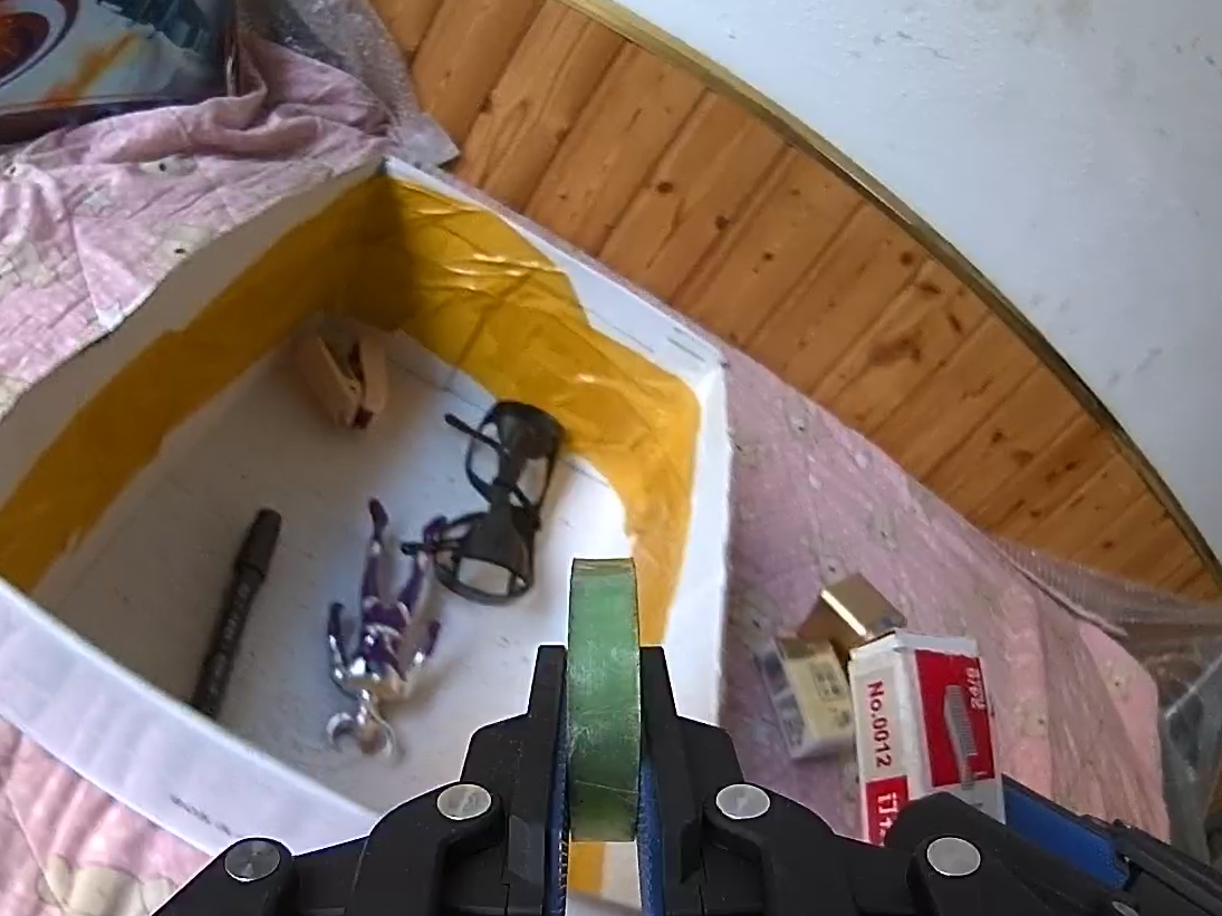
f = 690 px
Operator: Looking at the picture, what's the actual width of the green tape roll at (x=605, y=593)? In cm, please.
Robot: 1.0 cm
Operator: depth from camera for the black pen at (x=258, y=547)
In cm, please.
Robot: 26.9 cm
